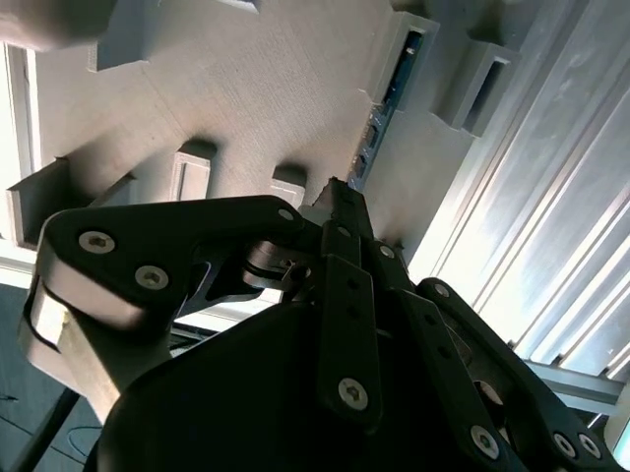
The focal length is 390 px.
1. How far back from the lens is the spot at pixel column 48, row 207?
193 mm
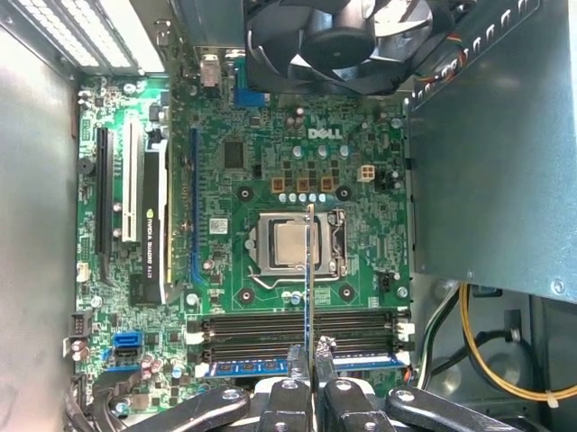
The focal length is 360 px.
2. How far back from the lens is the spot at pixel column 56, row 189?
237 mm
